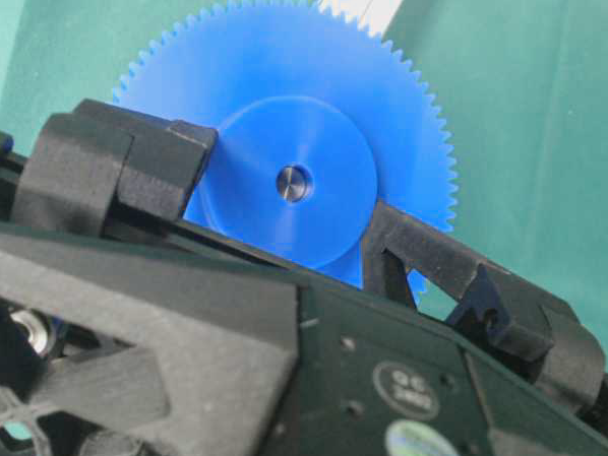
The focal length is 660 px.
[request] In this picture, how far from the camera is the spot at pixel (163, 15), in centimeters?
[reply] 28 centimeters
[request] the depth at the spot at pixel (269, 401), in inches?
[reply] 3 inches
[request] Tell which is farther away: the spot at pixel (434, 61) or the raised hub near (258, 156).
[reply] the spot at pixel (434, 61)
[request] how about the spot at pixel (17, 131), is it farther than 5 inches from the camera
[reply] yep
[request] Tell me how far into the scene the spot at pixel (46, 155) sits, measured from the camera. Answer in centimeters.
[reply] 12 centimeters
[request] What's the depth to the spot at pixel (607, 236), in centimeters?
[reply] 34 centimeters
